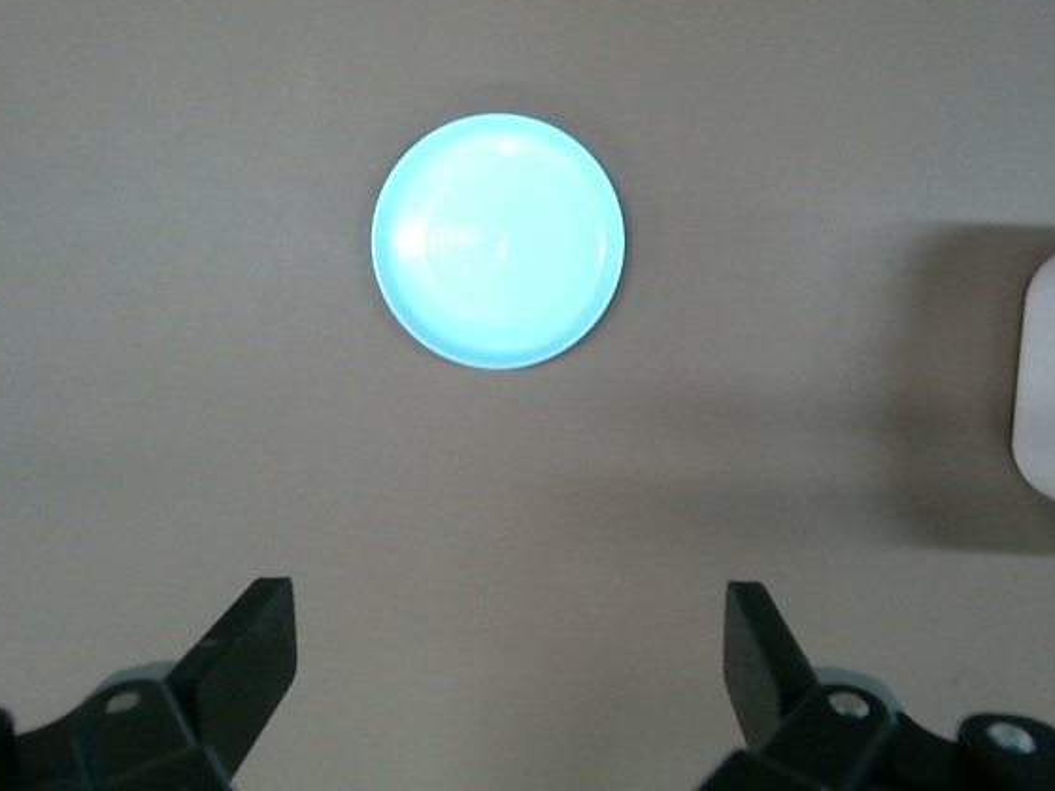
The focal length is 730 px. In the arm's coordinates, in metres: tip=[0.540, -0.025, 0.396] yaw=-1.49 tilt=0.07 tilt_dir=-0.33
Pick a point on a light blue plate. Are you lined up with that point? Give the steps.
Light blue plate: at (497, 219)
Spot straight below the gripper: (529, 413)
Gap right in the image ≈ -0.020 m
Gap up in the image ≈ 0.146 m
Image right, in the arm's axes = (cos(yaw), sin(yaw)) = (cos(-1.49), sin(-1.49)) = (0.081, -0.997)
Image up, in the arm's axes = (-sin(yaw), cos(yaw)) = (0.997, 0.081)
Move = gap right × image right + gap up × image up = -0.020 × (0.081, -0.997) + 0.146 × (0.997, 0.081) = (0.144, 0.032) m
Goal = tip + move = (0.540, -0.025) + (0.144, 0.032) = (0.684, 0.007) m
Distance to move = √(0.144² + 0.032²) = 0.148 m
Lined up (within 0.02 m)? 0.148 ≥ 0.02, so no
